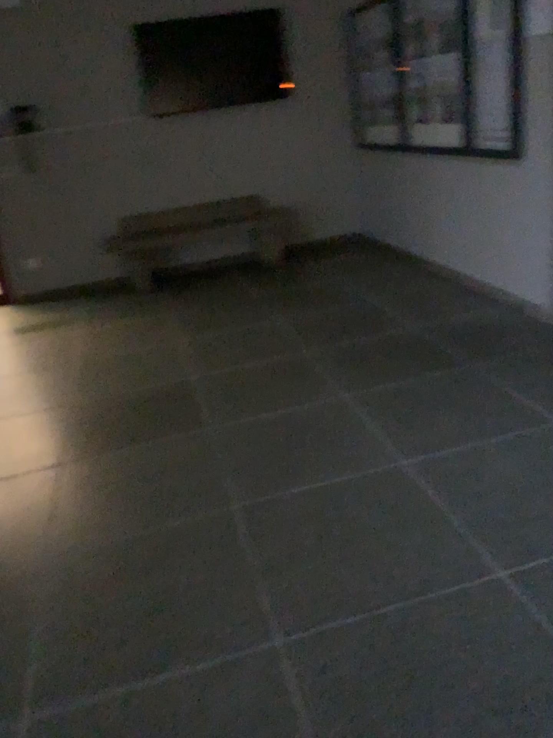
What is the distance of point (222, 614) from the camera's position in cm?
184

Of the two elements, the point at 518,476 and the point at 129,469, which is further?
the point at 129,469

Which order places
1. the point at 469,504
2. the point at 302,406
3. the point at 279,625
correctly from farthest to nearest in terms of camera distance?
the point at 302,406 > the point at 469,504 > the point at 279,625

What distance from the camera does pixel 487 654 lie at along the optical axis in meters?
1.59

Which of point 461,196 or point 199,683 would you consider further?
point 461,196

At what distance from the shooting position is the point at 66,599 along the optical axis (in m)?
2.00

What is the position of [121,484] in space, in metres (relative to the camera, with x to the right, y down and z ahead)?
(-0.65, 0.52, 2.60)

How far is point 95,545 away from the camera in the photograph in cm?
225

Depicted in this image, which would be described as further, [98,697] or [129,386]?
[129,386]

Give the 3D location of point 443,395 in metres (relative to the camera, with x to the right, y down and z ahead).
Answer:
(0.80, 0.16, 2.92)

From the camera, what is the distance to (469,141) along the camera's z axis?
12.8 ft

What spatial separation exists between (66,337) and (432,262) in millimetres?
2831

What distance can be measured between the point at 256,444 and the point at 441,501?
0.88m

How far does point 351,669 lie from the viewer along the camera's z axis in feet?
5.26

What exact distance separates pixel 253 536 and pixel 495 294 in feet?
8.48

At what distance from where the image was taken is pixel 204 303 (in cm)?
493

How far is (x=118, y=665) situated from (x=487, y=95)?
350 cm

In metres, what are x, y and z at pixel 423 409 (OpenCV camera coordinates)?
(0.68, 0.22, 2.82)

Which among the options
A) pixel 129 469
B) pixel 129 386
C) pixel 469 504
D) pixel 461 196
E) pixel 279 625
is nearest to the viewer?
pixel 279 625

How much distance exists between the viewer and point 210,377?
11.5ft

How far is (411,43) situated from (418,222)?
1.26 metres

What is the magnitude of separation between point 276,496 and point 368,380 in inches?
40.8

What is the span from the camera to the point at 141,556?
2148 millimetres
